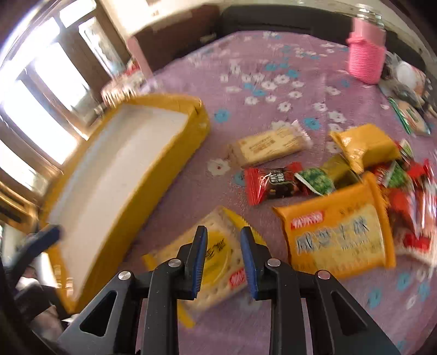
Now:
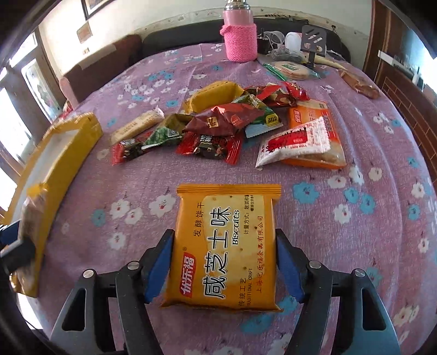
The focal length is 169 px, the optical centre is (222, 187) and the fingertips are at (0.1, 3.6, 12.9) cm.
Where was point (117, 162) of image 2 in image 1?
[257, 202]
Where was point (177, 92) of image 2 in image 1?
[312, 105]
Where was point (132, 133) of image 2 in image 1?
[271, 156]
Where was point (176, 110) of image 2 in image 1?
[322, 139]
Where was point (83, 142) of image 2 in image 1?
[190, 141]
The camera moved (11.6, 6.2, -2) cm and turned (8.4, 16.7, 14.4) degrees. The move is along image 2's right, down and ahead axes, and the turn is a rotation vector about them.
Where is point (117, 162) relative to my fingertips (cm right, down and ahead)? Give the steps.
Same point in image 1: (257, 202)
Lens distortion: too large to triangulate
Estimated depth: about 16.8 cm
Right of the camera: about -12.4 cm
Down from the camera: about -3.0 cm
Offset = (right, down, depth) - fingertips = (-12.4, -3.0, 16.8) - (0.1, 3.6, 12.9) = (-12.5, -6.6, 3.9) cm
Between the fingers? no
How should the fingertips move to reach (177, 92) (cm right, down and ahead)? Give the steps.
Same point in image 1: (312, 105)
Lens distortion: too large to triangulate
Estimated depth: about 25.2 cm
Right of the camera: about -8.0 cm
Down from the camera: about -16.7 cm
Offset = (right, down, depth) - fingertips = (-8.0, -16.7, 25.2) - (0.1, 3.6, 12.9) = (-8.1, -20.3, 12.3) cm
Between the fingers? no
